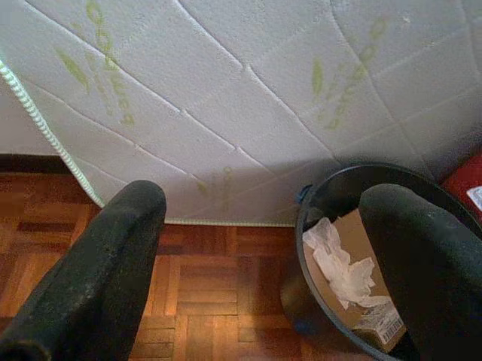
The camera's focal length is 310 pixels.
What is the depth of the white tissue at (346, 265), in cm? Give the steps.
Real span ~ 16.8 cm
Edges: (320, 219), (370, 306)
Span in the image = sqrt((370 - 320)**2 + (306 - 219)**2) = 100 px
Distance from the camera = focal length * real span / span in the image = 310 * 16.8 / 100 = 52.1 cm
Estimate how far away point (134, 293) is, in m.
0.073
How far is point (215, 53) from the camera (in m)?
0.338
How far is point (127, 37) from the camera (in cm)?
32.2
